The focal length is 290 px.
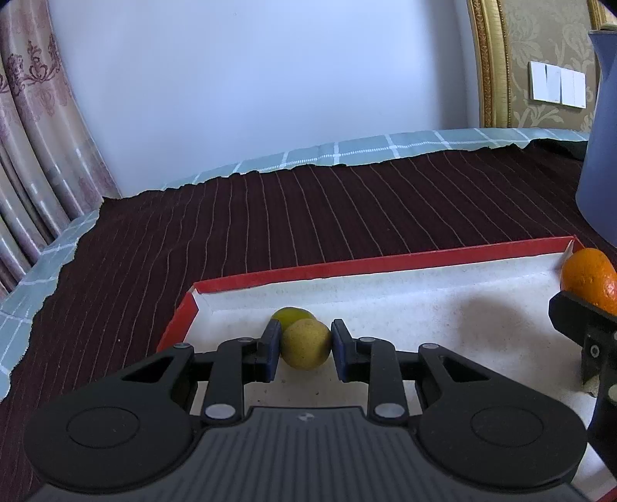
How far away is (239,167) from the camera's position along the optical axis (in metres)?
0.485

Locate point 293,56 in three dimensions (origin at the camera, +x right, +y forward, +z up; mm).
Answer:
(-29, 562, 471)

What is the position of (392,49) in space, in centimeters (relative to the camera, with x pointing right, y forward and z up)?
(19.5, 50.7, 46.9)

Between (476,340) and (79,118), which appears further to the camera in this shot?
(79,118)

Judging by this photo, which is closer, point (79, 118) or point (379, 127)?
point (379, 127)

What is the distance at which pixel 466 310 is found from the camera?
174mm

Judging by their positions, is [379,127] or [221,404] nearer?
[221,404]

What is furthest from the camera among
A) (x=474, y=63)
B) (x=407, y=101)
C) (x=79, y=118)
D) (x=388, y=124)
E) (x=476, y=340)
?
(x=79, y=118)

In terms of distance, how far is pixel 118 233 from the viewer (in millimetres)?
409

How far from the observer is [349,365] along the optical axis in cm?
9.6

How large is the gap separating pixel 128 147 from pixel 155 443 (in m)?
1.027

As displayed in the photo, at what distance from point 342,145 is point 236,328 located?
0.363 metres

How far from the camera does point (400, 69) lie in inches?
21.14

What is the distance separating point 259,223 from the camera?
12.58 inches

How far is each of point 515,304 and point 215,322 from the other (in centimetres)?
22.7

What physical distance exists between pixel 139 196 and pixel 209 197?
0.762 ft

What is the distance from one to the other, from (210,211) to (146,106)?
0.619 metres

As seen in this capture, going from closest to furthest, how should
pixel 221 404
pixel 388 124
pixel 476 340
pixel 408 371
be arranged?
pixel 221 404, pixel 408 371, pixel 476 340, pixel 388 124

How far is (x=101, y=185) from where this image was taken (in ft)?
2.905

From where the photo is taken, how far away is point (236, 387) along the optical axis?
0.233 feet

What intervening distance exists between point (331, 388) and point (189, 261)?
20.9 centimetres

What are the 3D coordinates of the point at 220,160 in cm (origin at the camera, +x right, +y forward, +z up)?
(-25.1, 79.1, 28.4)

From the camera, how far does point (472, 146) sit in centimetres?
36.6
